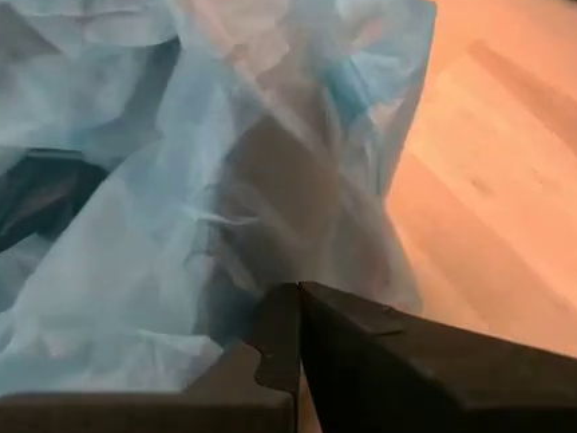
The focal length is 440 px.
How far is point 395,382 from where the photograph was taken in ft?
0.197

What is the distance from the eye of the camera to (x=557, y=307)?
255 millimetres

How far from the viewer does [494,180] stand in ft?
0.959

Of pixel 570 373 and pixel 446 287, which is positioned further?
pixel 446 287

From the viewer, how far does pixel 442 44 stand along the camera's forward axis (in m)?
0.340

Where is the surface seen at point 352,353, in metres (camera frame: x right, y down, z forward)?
(0.010, 0.022, 0.069)

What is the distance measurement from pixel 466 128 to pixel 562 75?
2.52 inches

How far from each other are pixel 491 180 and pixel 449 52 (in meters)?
0.109

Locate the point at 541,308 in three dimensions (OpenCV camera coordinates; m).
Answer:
(0.145, 0.053, 0.258)

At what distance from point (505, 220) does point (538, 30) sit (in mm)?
138

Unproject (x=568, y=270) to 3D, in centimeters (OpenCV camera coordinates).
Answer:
(15.9, 3.1, 25.9)

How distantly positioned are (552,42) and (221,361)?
1.093 ft

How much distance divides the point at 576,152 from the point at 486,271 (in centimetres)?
9.0

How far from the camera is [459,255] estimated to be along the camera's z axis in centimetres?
28.7

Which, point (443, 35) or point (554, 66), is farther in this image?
point (443, 35)

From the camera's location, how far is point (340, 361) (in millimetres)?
66

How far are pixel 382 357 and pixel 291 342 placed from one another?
0.018m

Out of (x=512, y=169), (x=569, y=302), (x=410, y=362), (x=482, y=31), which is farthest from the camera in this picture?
(x=482, y=31)

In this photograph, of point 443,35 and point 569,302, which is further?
point 443,35

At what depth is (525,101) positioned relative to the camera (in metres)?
0.300

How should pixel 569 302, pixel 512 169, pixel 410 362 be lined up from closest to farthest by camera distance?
1. pixel 410 362
2. pixel 569 302
3. pixel 512 169

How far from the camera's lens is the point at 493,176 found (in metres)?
0.294

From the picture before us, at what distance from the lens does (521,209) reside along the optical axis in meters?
0.280
